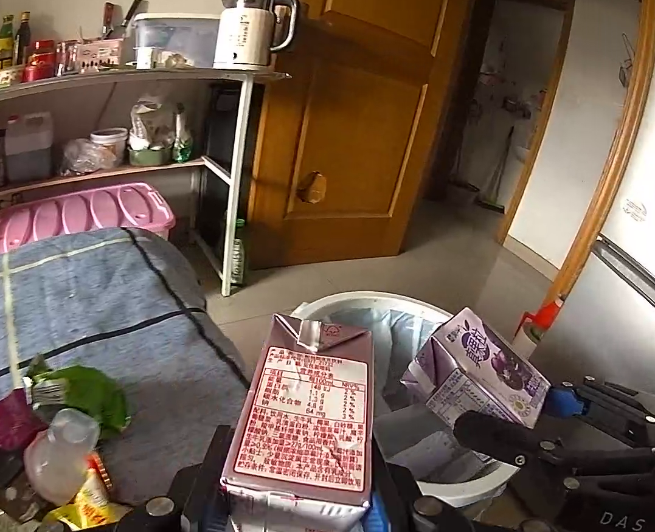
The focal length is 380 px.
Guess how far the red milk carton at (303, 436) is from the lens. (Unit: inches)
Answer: 4 inches, roughly.
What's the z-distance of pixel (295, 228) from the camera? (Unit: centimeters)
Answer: The camera is 140 centimeters from pixel (295, 228).
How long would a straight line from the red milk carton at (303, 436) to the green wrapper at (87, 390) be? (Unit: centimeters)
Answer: 16 centimeters
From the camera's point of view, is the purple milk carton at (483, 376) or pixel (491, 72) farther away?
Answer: Pixel (491, 72) is farther.
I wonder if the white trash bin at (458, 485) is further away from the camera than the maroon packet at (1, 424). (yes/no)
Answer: yes
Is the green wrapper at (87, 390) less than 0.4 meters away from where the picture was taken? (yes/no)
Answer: yes
